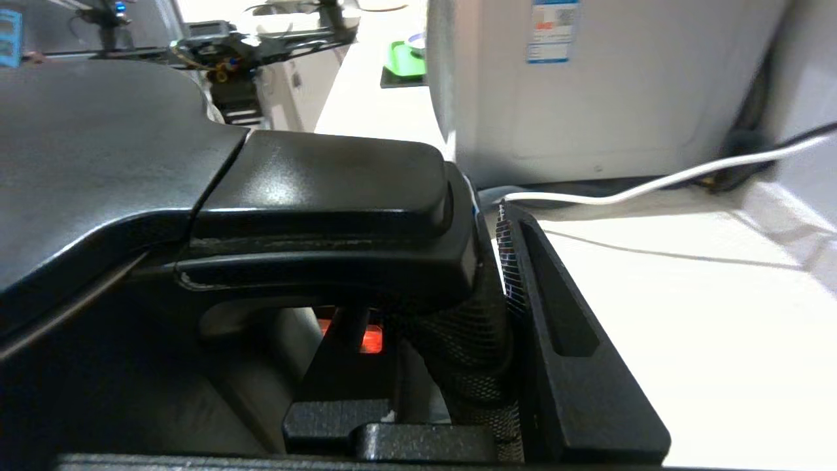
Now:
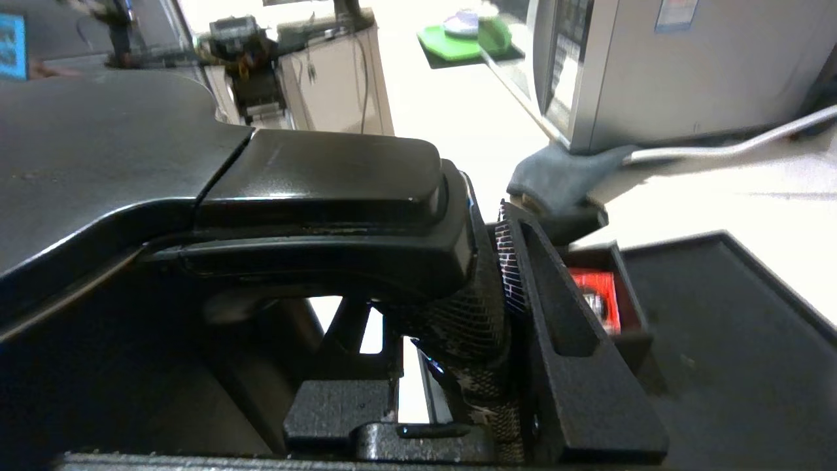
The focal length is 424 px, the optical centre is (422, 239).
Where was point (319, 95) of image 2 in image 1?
[305, 105]
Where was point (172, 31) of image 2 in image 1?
[168, 35]
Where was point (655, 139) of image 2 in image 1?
[551, 178]
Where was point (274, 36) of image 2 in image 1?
[255, 45]
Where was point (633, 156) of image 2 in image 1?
[512, 195]
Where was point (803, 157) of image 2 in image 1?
[713, 213]
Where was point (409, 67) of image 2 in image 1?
[357, 84]
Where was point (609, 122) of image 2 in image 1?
[494, 156]
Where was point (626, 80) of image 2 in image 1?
[505, 113]
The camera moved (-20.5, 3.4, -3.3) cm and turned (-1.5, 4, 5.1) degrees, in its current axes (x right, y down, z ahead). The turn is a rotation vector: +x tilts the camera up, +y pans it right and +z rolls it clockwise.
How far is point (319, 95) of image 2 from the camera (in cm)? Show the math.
Match in image 1: (305, 105)
Lens distortion: small
With the camera's turn undone = (305, 105) rotated by (1.5, -4, -5.1) degrees = (259, 102)
Parallax in x = 259 - 319 = -60 px
Pixels from centre = 259 - 422 = -163 px
Depth = (focal length * move right - pixels from centre * move ahead) / parallax = (424 * (-20.5) - (-163) * (-3.3)) / (-60) = (-8692 - 537.9) / (-60) = -9229.9 / (-60) = 153.8 cm
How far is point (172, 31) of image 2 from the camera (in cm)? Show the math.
Match in image 1: (168, 35)
Lens distortion: small
With the camera's turn undone = (168, 35) rotated by (1.5, -4, -5.1) degrees = (103, 37)
Parallax in x = 103 - 172 = -69 px
Pixels from centre = 103 - 422 = -319 px
Depth = (focal length * move right - pixels from centre * move ahead) / parallax = (424 * (-20.5) - (-319) * (-3.3)) / (-69) = (-8692 - 1052.7) / (-69) = -9744.7 / (-69) = 141.2 cm
